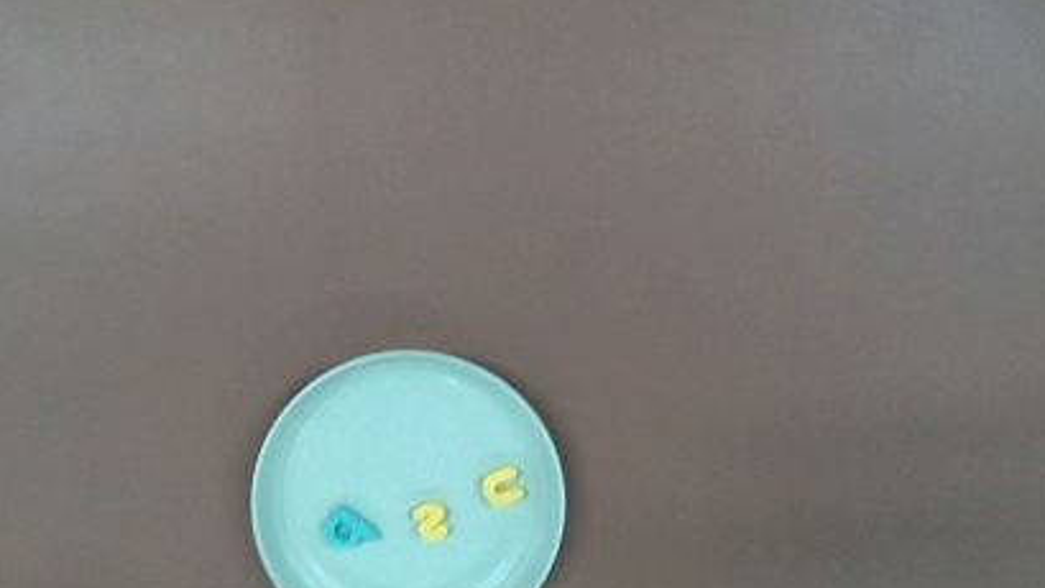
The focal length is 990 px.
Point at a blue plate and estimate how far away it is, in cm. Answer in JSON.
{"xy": [410, 489], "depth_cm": 64.5}
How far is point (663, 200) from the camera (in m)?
0.630
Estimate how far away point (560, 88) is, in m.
0.624
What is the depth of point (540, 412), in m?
0.643
